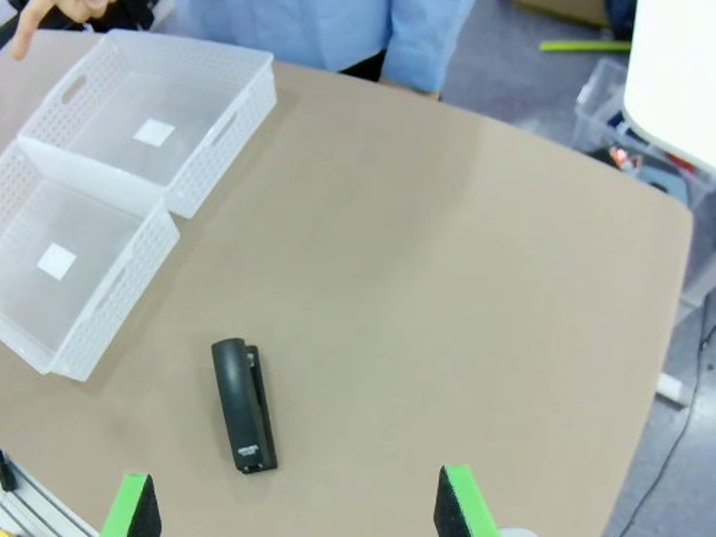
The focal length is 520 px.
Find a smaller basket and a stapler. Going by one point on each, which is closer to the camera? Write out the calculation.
Smaller basket: at (205, 107), depth ≈ 63.3 cm
Stapler: at (243, 404), depth ≈ 43.9 cm
Compare the depths: 43.9 < 63.3
Answer: stapler
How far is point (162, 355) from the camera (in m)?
0.52
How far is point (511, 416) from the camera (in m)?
0.43
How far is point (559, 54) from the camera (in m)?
1.68
